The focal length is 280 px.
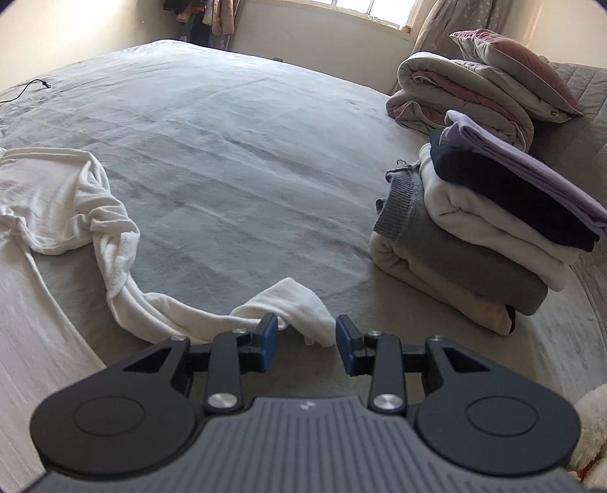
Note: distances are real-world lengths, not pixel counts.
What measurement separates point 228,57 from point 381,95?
29.38 inches

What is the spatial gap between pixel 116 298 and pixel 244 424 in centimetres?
15.8

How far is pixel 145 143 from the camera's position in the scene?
0.352m

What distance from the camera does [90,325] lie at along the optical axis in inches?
6.25

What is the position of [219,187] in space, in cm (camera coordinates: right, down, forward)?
(-10.1, -7.6, 31.7)

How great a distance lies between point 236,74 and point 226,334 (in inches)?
37.28

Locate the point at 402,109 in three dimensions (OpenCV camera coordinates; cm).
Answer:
(31.1, -45.7, 78.8)

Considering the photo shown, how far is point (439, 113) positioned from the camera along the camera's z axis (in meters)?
0.755

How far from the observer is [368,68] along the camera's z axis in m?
1.945

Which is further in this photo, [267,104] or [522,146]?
[522,146]

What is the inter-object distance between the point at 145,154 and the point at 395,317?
373 millimetres

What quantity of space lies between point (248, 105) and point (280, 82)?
13.54 inches

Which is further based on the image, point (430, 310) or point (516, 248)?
point (430, 310)

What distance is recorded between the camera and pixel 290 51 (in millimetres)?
1999

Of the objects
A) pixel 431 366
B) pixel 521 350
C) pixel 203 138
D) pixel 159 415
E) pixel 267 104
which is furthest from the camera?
pixel 267 104

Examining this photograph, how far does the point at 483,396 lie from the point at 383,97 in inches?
52.16

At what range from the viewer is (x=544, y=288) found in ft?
0.676

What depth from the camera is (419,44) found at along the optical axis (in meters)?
1.570

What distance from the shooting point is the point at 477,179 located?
183mm

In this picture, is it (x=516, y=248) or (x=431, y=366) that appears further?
(x=516, y=248)

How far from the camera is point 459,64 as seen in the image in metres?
0.834

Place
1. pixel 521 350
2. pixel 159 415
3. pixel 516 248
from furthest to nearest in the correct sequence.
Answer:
pixel 521 350, pixel 516 248, pixel 159 415

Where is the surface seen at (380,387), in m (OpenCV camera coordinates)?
(0.019, 0.033, 0.062)
